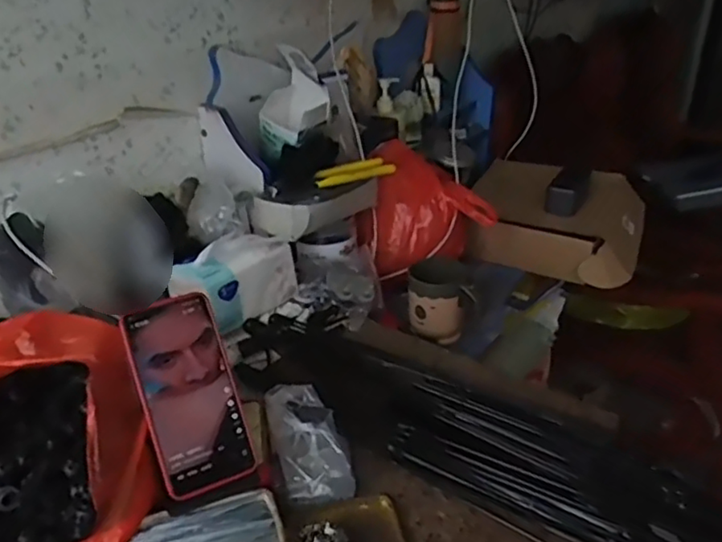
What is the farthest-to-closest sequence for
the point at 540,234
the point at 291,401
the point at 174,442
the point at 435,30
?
1. the point at 435,30
2. the point at 540,234
3. the point at 291,401
4. the point at 174,442

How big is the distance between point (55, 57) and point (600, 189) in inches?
37.71

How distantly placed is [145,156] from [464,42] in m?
0.695

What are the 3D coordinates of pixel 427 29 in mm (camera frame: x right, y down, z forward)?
(142, -519, 1376)

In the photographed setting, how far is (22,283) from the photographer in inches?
27.62

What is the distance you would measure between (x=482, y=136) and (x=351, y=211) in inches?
22.85

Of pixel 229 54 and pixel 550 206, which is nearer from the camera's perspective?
pixel 229 54

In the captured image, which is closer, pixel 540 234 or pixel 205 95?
pixel 205 95

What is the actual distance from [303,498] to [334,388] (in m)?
0.147

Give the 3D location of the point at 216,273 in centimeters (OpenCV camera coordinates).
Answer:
(-17.7, 0.3, 78.7)

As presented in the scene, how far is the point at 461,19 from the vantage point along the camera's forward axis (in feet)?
4.197

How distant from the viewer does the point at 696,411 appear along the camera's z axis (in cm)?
150.8

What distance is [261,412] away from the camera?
0.637 m

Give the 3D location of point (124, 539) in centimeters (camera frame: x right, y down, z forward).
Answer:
(-17.9, 20.3, 48.5)

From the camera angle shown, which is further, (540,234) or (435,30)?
(435,30)

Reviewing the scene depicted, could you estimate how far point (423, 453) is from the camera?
63.6 cm

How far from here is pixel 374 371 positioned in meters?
0.731

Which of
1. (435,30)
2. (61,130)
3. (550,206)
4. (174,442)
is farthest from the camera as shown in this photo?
(435,30)

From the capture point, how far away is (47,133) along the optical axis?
0.791m

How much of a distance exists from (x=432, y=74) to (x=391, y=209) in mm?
483

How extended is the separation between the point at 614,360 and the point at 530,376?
0.338 meters

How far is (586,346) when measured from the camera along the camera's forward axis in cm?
167.1

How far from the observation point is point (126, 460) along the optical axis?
0.510 meters
